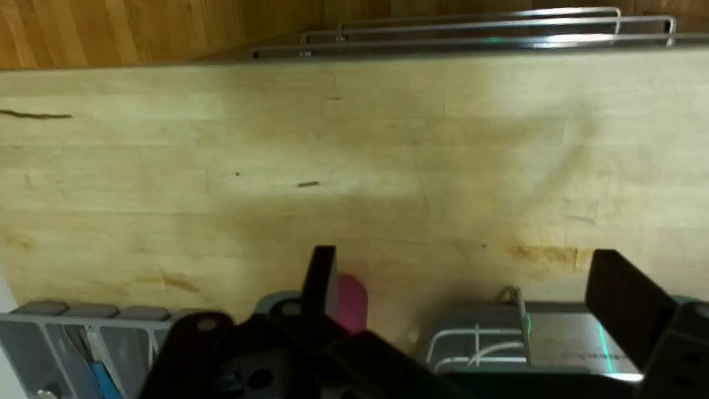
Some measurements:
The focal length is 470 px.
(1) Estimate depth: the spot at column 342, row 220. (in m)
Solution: Close to 0.429 meters.
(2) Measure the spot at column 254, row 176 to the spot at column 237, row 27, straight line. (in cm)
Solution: Straight line: 99.6 centimeters.
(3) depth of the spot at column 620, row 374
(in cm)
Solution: Somewhere near 30.1 centimeters.
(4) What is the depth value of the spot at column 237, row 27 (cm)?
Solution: Looks like 129.3 centimeters.
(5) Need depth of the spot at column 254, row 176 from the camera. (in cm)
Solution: Roughly 42.8 centimeters from the viewpoint.
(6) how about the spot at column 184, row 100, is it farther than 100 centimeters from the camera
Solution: No.
